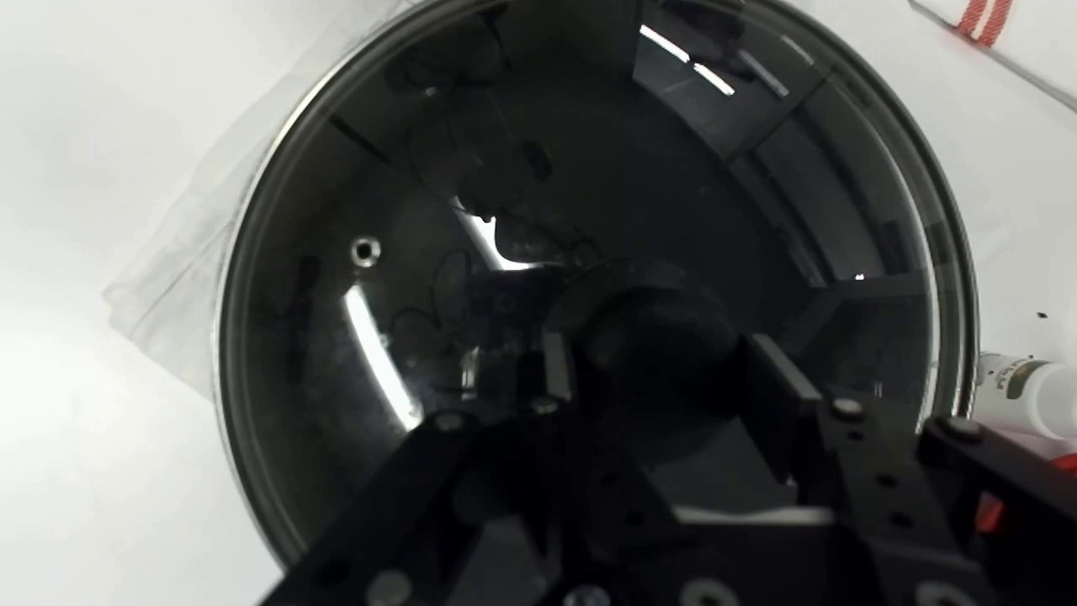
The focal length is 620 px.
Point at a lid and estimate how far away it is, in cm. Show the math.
Location: (543, 141)
Endpoints: (222, 298), (955, 212)
Size in the image = √((955 - 222)² + (298 - 212)²) = 738 px
Real size ≈ 24.4 cm
Distance = focal length × real size / size in the image = 620 × 24.4 / 738 = 20.5 cm
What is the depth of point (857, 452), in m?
0.106
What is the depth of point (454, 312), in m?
0.204
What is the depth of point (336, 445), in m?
0.204
